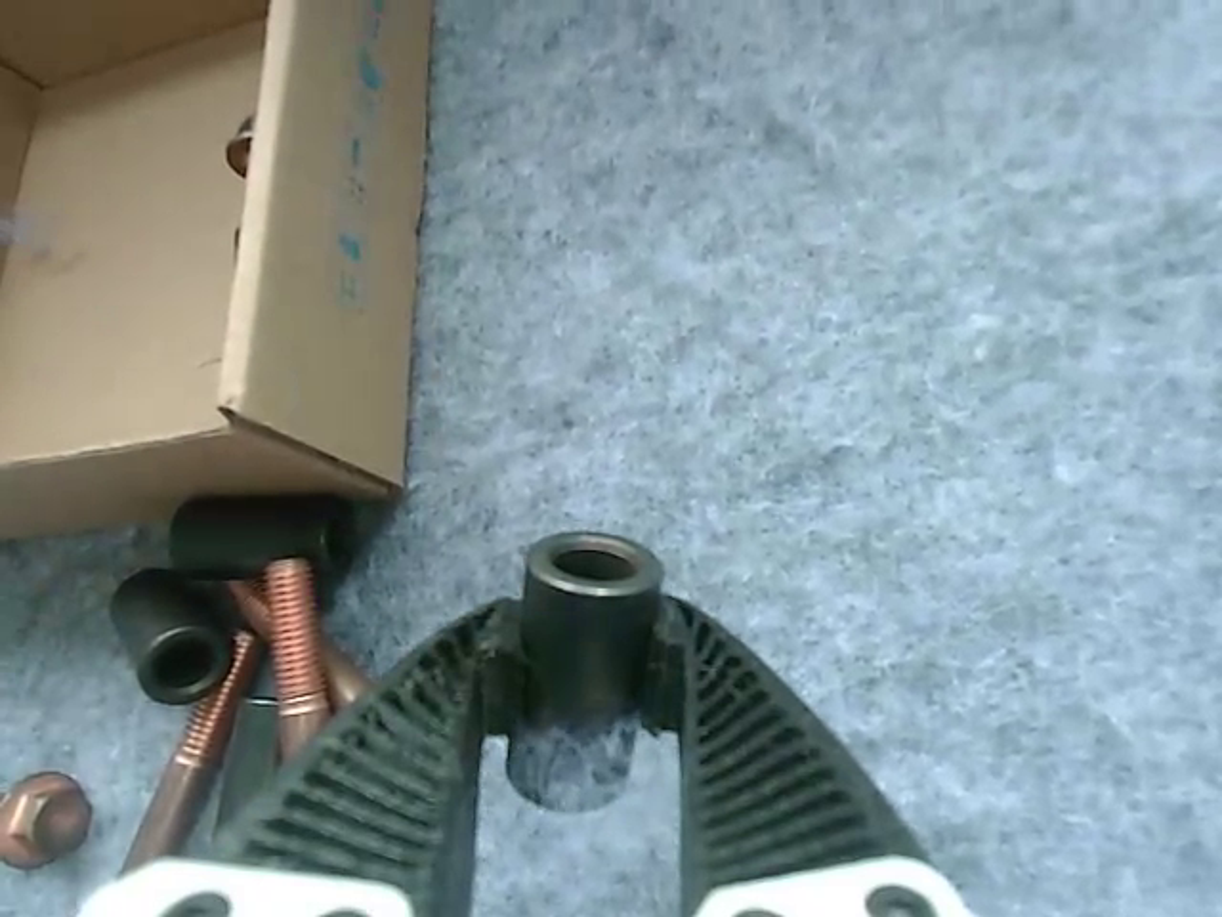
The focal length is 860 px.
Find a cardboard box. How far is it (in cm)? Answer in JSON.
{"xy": [176, 371], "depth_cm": 22.6}
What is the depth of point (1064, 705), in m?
0.141
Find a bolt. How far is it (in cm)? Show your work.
Position in the image: (44, 810)
Edge pixels: (45, 772), (45, 862)
Apparent size = 862 - 772 = 90 px
True size ≈ 1.9 cm
Depth = focal length × true size / apparent size = 860 × 1.9 / 90 = 18.2 cm
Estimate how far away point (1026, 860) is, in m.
0.137
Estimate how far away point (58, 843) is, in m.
0.191
